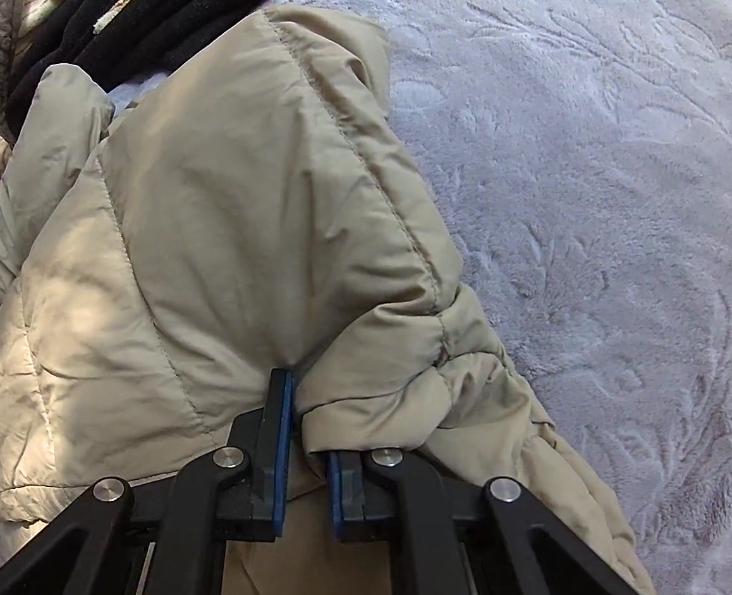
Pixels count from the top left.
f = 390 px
Operator: Camera distance of the spot at pixel (590, 535)? A rough figure will do. Tell me briefly.
Robot: Roughly 76 millimetres.
Operator: In the actual world, the spot at pixel (53, 3) is how far from the spot at pixel (21, 325)? A rough figure will do. Tell me briefly.
Robot: Just about 294 millimetres.
Operator: Report the point-to-point distance between the spot at pixel (592, 478) and the spot at pixel (527, 446). A rough figure will do. Answer in a sentence.
Robot: It comes to 25 millimetres.
Operator: what is distance of the spot at pixel (586, 24) to the camera
A rough figure will do. Tell me briefly.
Robot: 107 millimetres, roughly.
